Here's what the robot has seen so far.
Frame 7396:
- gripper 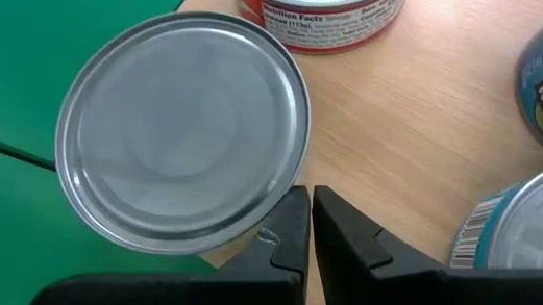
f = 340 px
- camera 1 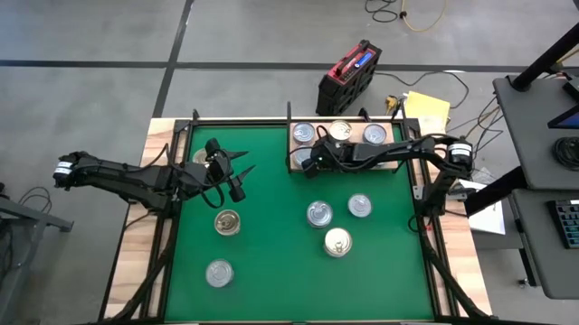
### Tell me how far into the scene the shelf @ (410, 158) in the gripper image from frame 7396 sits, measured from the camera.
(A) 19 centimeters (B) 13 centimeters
B

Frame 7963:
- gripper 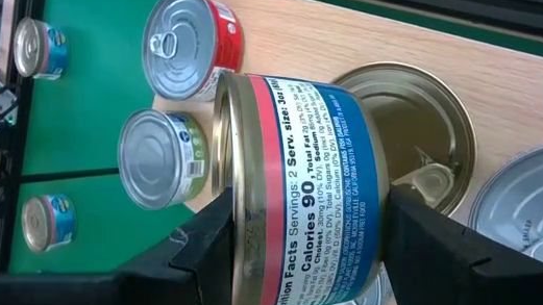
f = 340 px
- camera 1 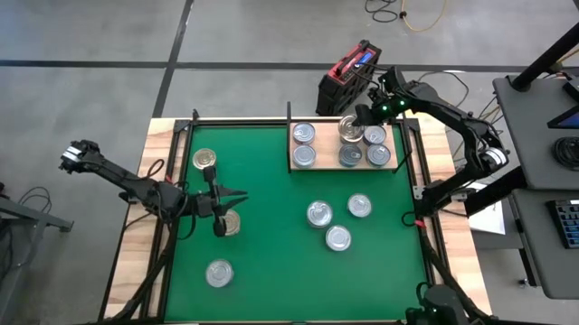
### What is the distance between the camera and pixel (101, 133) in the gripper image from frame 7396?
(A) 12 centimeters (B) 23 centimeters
A

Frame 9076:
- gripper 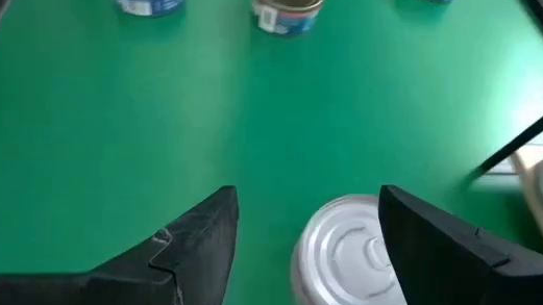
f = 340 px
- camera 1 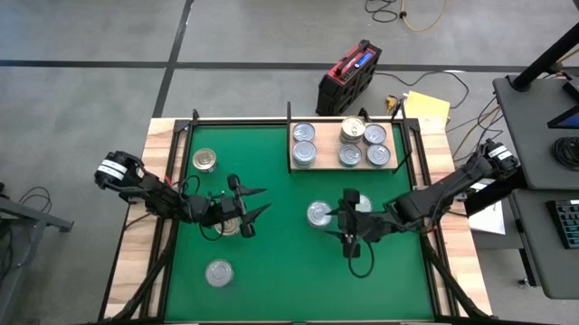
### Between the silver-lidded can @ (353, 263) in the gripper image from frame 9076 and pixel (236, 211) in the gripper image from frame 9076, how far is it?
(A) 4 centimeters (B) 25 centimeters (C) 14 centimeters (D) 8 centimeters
C

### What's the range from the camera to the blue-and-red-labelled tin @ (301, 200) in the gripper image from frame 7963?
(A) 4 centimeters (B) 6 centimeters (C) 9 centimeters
C

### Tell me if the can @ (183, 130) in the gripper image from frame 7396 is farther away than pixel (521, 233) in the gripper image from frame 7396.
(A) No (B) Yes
B

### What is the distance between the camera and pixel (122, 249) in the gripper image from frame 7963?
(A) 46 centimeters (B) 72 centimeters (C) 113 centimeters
A

